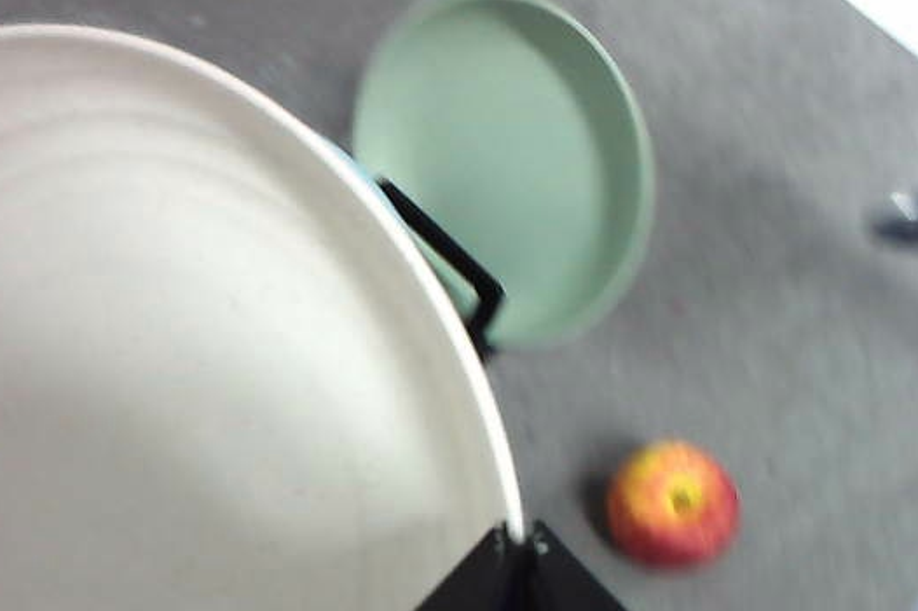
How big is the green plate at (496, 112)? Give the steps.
True span: about 18.3 cm
Opposite edges: (411, 10), (620, 292)
Span in pixels = sqrt((620 - 411)^2 + (292 - 10)^2) = 351 px
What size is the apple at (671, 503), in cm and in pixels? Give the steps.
True span: about 7.1 cm
Opposite edges: (607, 510), (737, 496)
Span in pixels = sqrt((737 - 607)^2 + (510 - 496)^2) = 131 px
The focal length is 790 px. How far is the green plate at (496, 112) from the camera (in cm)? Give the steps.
Depth = focal length * true span / span in pixels = 790 * 18.3 / 351 = 41.2 cm
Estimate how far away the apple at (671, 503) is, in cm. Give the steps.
Depth = focal length * true span / span in pixels = 790 * 7.1 / 131 = 42.8 cm
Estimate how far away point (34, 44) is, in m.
0.141
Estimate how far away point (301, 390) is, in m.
0.155
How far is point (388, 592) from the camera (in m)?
0.157
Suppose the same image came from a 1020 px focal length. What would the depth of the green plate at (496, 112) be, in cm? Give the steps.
Depth = focal length * true span / span in pixels = 1020 * 18.3 / 351 = 53.2 cm
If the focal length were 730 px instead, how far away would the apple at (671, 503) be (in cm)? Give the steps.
Depth = focal length * true span / span in pixels = 730 * 7.1 / 131 = 39.6 cm
